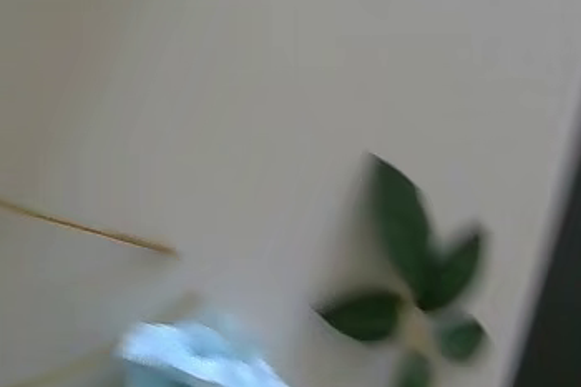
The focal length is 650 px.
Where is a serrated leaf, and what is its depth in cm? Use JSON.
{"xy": [356, 314], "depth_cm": 35.4}
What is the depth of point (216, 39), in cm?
30.6
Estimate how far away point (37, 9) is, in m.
0.282
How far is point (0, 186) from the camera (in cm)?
30.0
